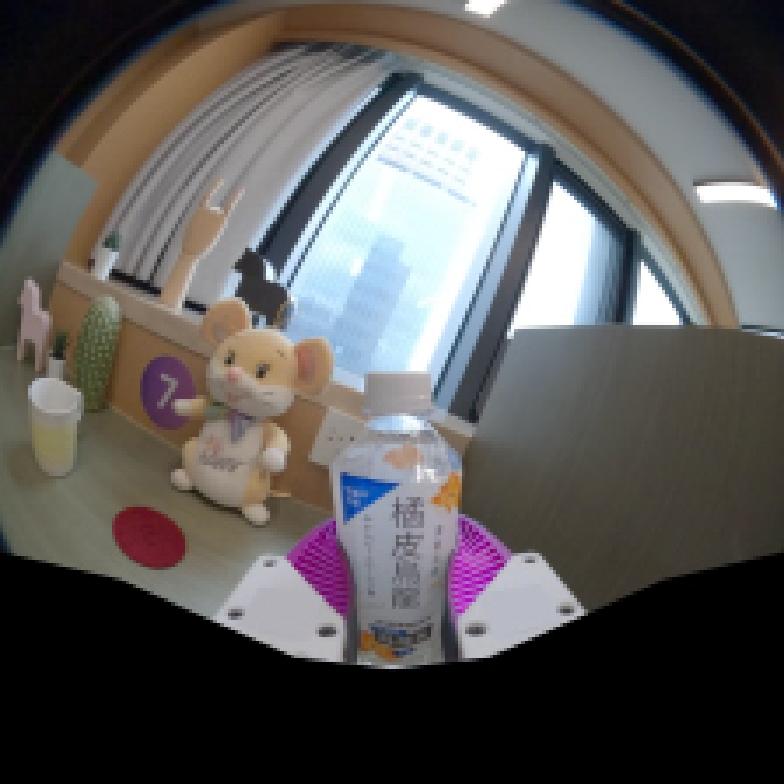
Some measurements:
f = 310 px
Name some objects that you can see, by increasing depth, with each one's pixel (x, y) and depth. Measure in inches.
plush mouse toy: [253, 376]; 12.8 in
purple round sticker: [166, 379]; 15.1 in
wooden hand model: [204, 229]; 17.4 in
white wall socket: [337, 428]; 17.5 in
black horse figurine: [267, 299]; 18.0 in

